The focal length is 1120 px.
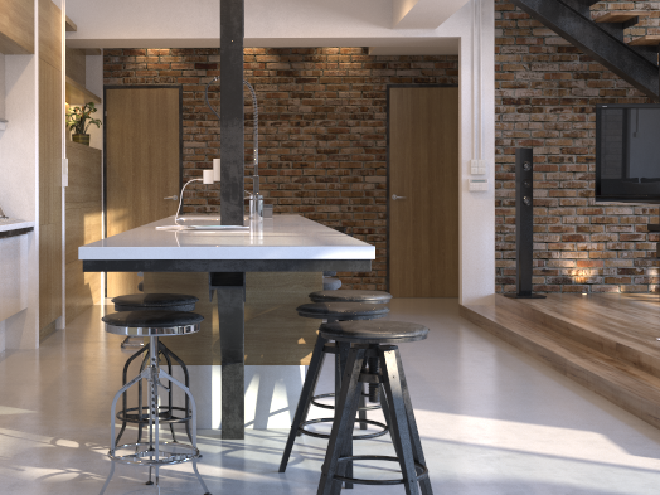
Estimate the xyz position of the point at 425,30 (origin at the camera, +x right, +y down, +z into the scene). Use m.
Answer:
(0.80, -1.83, 9.45)

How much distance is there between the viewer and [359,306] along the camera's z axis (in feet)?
13.8

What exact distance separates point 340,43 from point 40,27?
3.07m

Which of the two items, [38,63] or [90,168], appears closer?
[38,63]

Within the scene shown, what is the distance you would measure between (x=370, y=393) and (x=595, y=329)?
3814 millimetres

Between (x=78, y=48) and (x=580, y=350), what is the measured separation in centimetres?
571

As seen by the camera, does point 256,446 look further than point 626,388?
No

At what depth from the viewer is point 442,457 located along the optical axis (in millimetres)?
4549

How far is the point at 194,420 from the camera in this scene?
12.7 ft

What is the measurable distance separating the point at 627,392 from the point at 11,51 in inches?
170

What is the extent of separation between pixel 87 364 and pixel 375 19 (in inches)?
164

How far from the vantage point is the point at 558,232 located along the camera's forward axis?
961 centimetres

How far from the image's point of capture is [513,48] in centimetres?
951

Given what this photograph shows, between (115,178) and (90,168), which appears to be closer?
(90,168)

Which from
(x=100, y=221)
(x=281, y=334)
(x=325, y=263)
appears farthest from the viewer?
(x=100, y=221)

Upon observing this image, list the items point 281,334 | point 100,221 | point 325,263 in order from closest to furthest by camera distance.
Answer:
point 325,263
point 281,334
point 100,221

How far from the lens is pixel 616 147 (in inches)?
341

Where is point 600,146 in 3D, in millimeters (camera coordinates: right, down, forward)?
(2024, -766, 8631)

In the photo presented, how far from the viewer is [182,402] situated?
4.99m

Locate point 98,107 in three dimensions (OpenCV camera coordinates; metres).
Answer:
(-2.29, -1.39, 10.87)

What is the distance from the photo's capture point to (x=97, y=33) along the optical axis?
30.3 ft

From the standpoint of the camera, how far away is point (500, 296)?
30.8 feet

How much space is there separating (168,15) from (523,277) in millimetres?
3639
